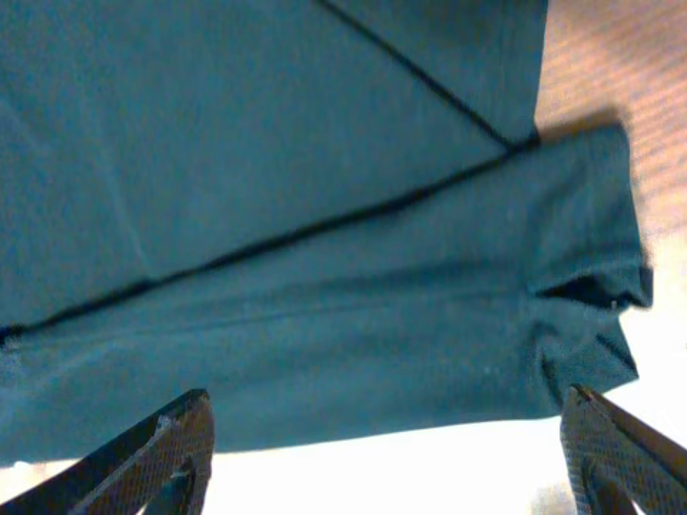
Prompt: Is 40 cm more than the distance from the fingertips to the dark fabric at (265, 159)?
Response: Yes.

